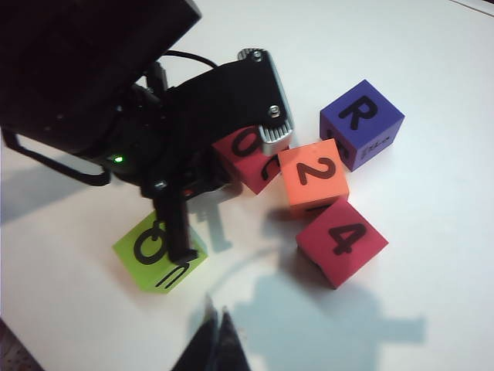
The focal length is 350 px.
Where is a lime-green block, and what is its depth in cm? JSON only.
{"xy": [148, 264], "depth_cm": 29.2}
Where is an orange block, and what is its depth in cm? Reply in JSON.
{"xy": [312, 171], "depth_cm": 29.5}
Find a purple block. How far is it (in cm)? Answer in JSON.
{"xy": [363, 120], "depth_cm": 30.3}
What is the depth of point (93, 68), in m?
0.156
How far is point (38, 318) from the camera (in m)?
0.345
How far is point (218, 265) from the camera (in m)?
0.333
